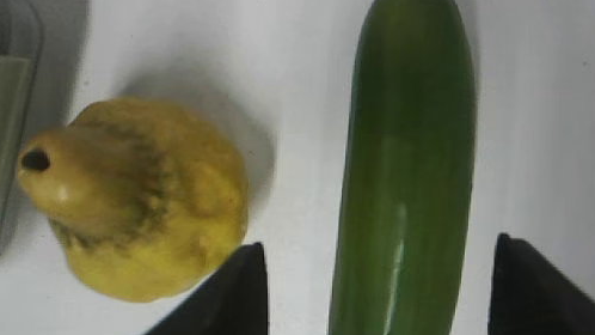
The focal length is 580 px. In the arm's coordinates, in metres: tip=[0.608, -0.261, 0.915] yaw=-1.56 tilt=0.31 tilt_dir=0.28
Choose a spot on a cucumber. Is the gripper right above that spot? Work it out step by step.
Cucumber: pixel (399, 215)
Spot straight below the gripper: (393, 202)
Gap right in the picture ≈ 0.003 m
Gap up in the picture ≈ -0.005 m
Picture right, in the arm's axes = (cos(yaw), sin(yaw)) = (cos(-1.56), sin(-1.56)) = (0.011, -1.000)
Picture up, in the arm's axes = (-sin(yaw), cos(yaw)) = (1.000, 0.011)
Move = gap right * picture right + gap up * picture up = 0.003 * (0.011, -1.000) + (-0.005) * (1.000, 0.011) = (-0.005, -0.003) m
Target = tip + move = (0.608, -0.261) + (-0.005, -0.003) = (0.603, -0.264) m
Length of the move = sqrt((-0.005)^2 + (-0.003)^2) = 0.006 m
Lined up (within 0.02 m)? 0.006 < 0.02, so yes
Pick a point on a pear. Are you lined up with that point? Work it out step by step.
Pear: pixel (136, 196)
Spot straight below the gripper: (393, 202)
Gap right in the picture ≈ -0.075 m
Gap up in the picture ≈ 0.006 m
Picture right, in the arm's axes = (cos(yaw), sin(yaw)) = (cos(-1.56), sin(-1.56)) = (0.011, -1.000)
Picture up, in the arm's axes = (-sin(yaw), cos(yaw)) = (1.000, 0.011)
Move = gap right * picture right + gap up * picture up = -0.075 * (0.011, -1.000) + 0.006 * (1.000, 0.011) = (0.005, 0.075) m
Target = tip + move = (0.608, -0.261) + (0.005, 0.075) = (0.613, -0.186) m
Length of the move = sqrt(0.005^2 + 0.075^2) = 0.075 m
Lined up (within 0.02 m)? 0.075 >= 0.02, so no
